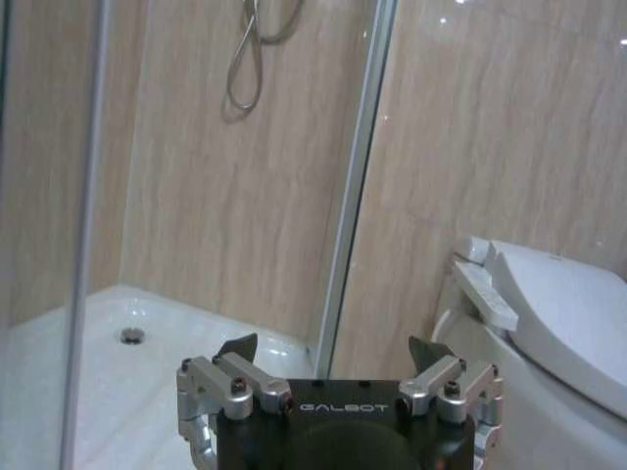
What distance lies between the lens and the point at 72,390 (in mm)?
441

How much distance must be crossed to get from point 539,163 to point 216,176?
106.7 cm

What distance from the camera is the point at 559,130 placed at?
102.1 cm

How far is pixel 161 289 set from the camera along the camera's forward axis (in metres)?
1.092

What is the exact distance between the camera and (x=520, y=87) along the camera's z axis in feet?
3.324

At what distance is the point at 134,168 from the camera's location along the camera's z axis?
3.481ft

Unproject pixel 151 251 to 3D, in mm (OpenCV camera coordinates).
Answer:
(-566, 33, 1099)

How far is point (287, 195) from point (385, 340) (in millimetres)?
528

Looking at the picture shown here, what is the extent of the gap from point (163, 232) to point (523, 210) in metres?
1.219

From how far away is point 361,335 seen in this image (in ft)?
3.813

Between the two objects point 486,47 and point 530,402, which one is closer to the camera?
point 530,402

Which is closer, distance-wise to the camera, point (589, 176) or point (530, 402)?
point (530, 402)

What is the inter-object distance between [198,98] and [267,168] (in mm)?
273

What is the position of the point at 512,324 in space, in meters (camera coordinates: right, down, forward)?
(0.411, 0.135, 0.665)

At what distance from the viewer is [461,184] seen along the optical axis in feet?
3.447

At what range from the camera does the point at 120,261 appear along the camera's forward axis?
111.6cm

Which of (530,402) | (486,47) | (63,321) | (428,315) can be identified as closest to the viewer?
(63,321)
